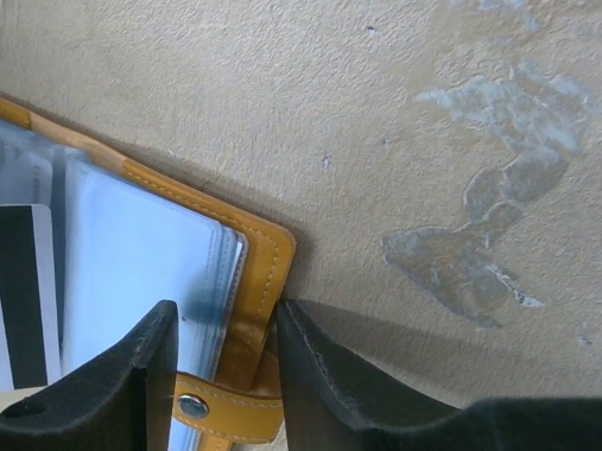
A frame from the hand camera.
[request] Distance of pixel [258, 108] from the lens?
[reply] About 13.5 centimeters.
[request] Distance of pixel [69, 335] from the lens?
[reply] About 17.9 centimeters.
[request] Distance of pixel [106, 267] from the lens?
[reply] About 16.1 centimeters.
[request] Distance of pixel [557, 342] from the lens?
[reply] About 12.6 centimeters.
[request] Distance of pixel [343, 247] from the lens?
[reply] About 13.8 centimeters.
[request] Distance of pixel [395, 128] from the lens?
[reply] About 12.4 centimeters.
